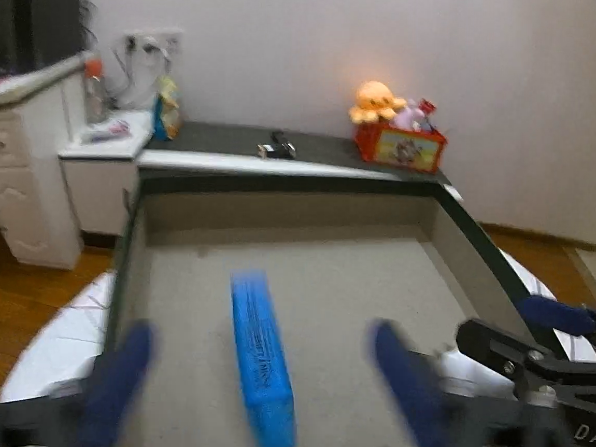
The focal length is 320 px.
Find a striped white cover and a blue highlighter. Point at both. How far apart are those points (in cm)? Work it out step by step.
Striped white cover: at (60, 347), depth ≈ 17.5 cm
Blue highlighter: at (262, 365), depth ≈ 15.7 cm
Difference in the image plane ≈ 13.5 cm
Depth difference = 17.5 - 15.7 = 1.8 cm
Straight-line distance = sqrt(difference in the image plane^2 + depth difference^2) = sqrt(13.5^2 + 1.8^2) = 13.6 cm
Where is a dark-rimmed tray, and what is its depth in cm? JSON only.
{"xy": [293, 186], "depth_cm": 25.8}
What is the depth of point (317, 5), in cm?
93.2
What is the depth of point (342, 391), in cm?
17.4
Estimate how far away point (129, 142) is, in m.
0.988
